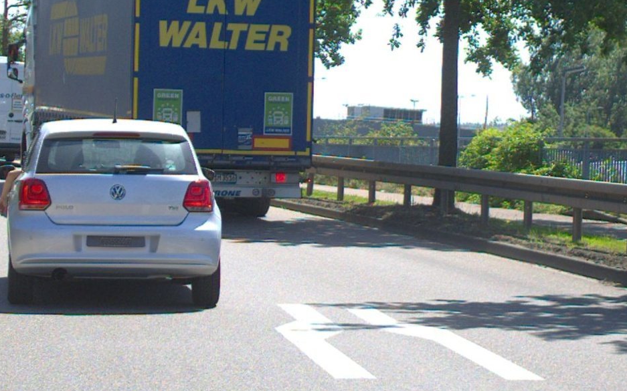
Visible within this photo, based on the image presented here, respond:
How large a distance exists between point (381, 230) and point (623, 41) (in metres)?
5.50

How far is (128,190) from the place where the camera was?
56.0ft

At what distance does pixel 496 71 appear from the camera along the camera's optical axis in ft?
118

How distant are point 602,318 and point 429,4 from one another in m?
18.0

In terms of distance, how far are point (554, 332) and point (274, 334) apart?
2.13 metres

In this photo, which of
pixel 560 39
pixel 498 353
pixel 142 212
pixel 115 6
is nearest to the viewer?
pixel 498 353

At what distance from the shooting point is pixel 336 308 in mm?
18090

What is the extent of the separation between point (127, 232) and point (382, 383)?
428cm

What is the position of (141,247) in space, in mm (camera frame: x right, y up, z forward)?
(-1276, -385, 17021)

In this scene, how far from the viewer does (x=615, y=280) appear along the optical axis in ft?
72.3

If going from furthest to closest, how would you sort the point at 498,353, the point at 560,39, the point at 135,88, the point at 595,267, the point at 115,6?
the point at 115,6
the point at 135,88
the point at 560,39
the point at 595,267
the point at 498,353

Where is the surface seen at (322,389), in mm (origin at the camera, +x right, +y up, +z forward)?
(47, -1072, 12742)

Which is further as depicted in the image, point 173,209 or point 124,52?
point 124,52

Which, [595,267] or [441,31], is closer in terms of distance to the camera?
[595,267]

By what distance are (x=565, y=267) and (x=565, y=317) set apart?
19.0 feet

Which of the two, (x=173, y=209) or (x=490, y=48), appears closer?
(x=173, y=209)

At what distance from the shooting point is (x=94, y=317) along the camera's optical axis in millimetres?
16930

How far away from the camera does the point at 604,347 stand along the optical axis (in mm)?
15578

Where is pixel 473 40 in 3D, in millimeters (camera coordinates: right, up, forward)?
(2297, 2220, 32986)

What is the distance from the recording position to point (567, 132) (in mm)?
38221

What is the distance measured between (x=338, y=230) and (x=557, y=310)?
11.8 metres

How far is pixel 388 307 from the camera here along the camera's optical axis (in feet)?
60.2

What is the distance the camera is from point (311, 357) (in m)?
14.6
